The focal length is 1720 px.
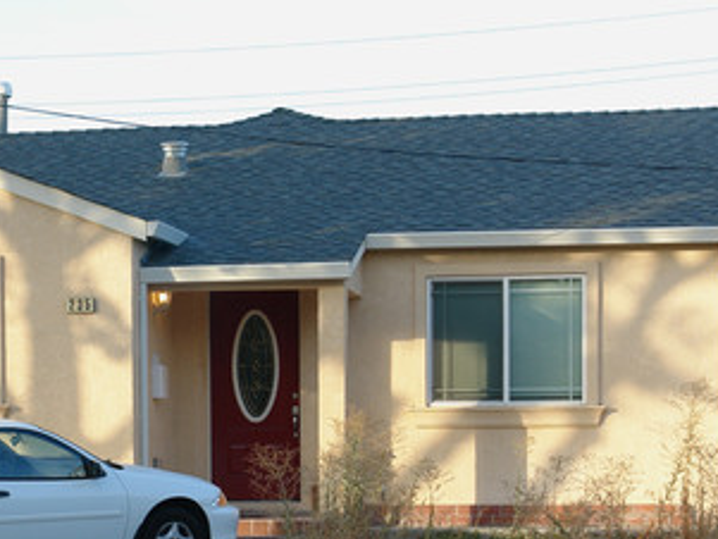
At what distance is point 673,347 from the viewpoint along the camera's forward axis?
17604mm

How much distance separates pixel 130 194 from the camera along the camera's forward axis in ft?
65.6

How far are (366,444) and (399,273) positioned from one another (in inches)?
105

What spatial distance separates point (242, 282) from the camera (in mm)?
17247

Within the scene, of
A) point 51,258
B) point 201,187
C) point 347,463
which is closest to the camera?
point 347,463

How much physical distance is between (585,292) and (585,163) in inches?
107

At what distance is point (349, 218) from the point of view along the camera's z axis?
18.3m

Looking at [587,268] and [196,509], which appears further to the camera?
[587,268]

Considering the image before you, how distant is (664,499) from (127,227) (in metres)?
5.68

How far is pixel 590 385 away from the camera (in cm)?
1759

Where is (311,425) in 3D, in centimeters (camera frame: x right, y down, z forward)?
(-51, 169, 1855)

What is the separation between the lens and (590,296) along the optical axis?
17.7 metres

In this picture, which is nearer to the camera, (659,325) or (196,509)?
(196,509)

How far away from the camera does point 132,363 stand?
657 inches

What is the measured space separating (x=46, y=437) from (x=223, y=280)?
3.57 meters

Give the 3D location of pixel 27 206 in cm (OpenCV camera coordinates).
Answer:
(-330, -63, 1696)

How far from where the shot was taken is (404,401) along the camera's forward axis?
17.9 m

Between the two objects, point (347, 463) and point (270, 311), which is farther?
point (270, 311)

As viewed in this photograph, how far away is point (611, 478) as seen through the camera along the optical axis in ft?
52.7

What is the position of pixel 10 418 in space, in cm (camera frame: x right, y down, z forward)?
(-346, 148, 1690)

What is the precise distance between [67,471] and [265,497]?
495cm

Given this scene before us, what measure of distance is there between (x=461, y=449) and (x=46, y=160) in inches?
276

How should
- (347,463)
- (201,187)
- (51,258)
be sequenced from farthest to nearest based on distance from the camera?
1. (201,187)
2. (51,258)
3. (347,463)
